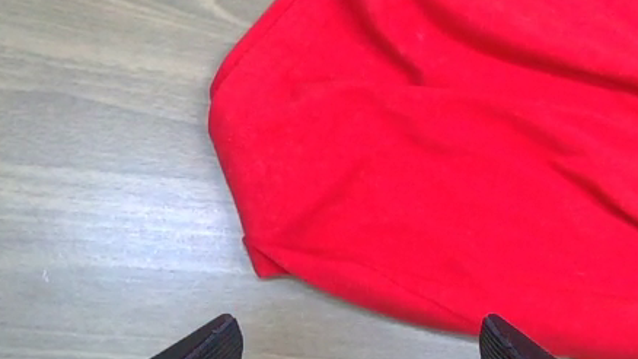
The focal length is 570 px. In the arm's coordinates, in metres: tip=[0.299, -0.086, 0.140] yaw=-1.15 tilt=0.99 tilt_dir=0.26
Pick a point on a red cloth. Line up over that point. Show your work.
Red cloth: at (570, 132)
Going straight down, the gripper lands at: (304, 320)
Error right in the picture ≈ 0.135 m
Error up in the picture ≈ 0.097 m
Picture right, in the arm's axes = (cos(yaw), sin(yaw)) = (cos(-1.15), sin(-1.15)) = (0.408, -0.913)
Picture up, in the arm's axes = (-sin(yaw), cos(yaw)) = (0.913, 0.408)
Move = error right × picture right + error up × picture up = 0.135 × (0.408, -0.913) + 0.097 × (0.913, 0.408) = (0.144, -0.084) m
Target = tip + move = (0.299, -0.086) + (0.144, -0.084) = (0.443, -0.170) m
Distance to move = √(0.144² + (-0.084)²) = 0.167 m
Already lined up (within 0.02 m)? 0.167 ≥ 0.02, so no
